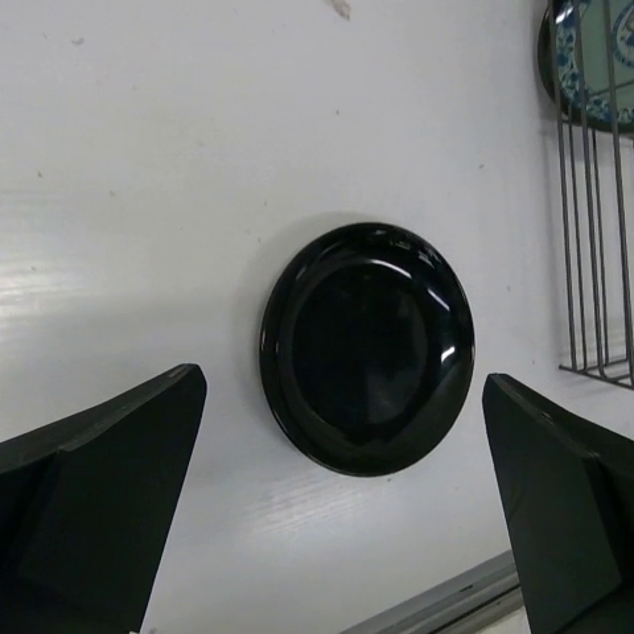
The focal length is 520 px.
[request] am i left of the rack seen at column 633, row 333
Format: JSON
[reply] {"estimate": true}
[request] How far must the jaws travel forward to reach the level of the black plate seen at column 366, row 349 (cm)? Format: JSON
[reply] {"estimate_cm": 10.6}
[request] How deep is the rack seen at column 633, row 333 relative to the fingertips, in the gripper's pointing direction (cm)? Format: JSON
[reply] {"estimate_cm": 21.4}
